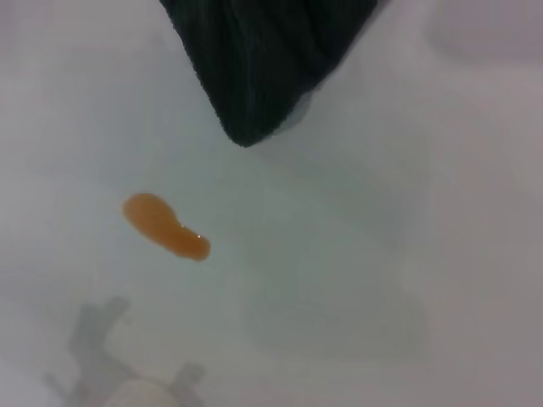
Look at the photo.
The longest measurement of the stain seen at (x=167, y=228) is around 2.3 inches.
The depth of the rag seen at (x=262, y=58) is 8.8 inches.
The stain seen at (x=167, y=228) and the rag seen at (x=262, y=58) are 5.3 inches apart.
